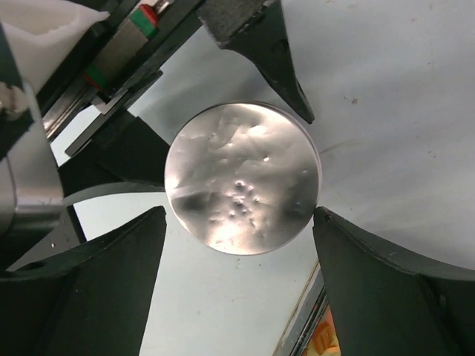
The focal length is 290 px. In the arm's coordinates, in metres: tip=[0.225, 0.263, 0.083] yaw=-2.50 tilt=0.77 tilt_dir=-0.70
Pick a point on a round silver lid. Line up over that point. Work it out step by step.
Round silver lid: pixel (243, 170)
Going straight down, the gripper lands at: (238, 212)
Offset right in the picture ≈ 0.003 m
Offset up in the picture ≈ 0.022 m
Picture right, in the arm's axes = (cos(yaw), sin(yaw)) = (cos(-2.50), sin(-2.50)) = (-0.801, -0.598)
Picture up, in the arm's axes = (-sin(yaw), cos(yaw)) = (0.598, -0.801)
Move = offset right × picture right + offset up × picture up = 0.003 × (-0.801, -0.598) + 0.022 × (0.598, -0.801) = (0.011, -0.019) m
Goal = tip + move = (0.225, 0.263) + (0.011, -0.019) = (0.236, 0.244) m
Distance to move = √(0.011² + (-0.019)²) = 0.022 m
Lined up before moving (within 0.02 m)? 0.022 ≥ 0.02, so no
